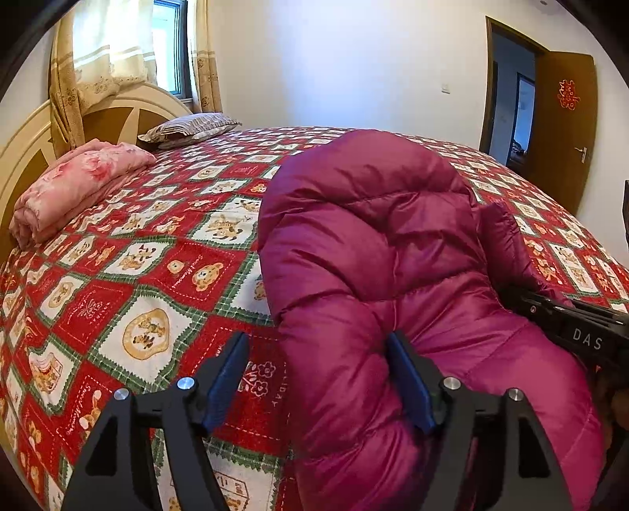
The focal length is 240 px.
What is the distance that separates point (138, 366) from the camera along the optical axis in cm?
13.3

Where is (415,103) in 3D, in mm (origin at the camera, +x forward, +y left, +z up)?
(1677, -898, 1522)

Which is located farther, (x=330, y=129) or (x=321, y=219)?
(x=330, y=129)

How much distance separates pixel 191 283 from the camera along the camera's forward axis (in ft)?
0.694

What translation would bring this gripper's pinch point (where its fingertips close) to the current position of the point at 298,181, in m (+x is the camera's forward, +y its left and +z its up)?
(0.012, 0.011, 0.090)

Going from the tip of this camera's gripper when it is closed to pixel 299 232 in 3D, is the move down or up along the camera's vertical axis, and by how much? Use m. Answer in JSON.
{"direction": "up", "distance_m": 0.055}

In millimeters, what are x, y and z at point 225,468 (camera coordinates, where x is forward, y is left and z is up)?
(95, 52, -112)

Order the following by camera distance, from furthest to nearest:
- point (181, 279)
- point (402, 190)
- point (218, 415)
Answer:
point (181, 279) → point (402, 190) → point (218, 415)

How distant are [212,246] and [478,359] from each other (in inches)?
10.72

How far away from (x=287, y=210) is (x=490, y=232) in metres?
0.146

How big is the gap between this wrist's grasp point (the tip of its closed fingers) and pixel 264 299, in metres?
0.088

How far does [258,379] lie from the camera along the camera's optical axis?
14.5 centimetres

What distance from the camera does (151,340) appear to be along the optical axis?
15.3 cm

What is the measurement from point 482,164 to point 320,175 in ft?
2.988

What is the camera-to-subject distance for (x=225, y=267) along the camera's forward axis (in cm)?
23.6

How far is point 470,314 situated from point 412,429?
0.078m

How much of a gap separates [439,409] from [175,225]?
36.1 cm

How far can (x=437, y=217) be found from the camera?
135 millimetres

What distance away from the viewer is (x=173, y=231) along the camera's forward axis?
289mm

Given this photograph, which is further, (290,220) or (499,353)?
(290,220)

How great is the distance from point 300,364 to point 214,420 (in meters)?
0.040

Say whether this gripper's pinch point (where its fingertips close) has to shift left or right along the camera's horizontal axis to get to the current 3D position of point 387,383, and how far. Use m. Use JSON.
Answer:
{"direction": "right", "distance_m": 0.029}

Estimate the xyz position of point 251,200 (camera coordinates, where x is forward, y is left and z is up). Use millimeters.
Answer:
(372, 106, 114)

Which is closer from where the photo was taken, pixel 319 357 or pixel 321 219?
pixel 319 357

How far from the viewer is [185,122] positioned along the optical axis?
96.2 centimetres

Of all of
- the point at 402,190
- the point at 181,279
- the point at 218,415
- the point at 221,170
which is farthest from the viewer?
the point at 221,170

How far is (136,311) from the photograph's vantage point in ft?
0.568
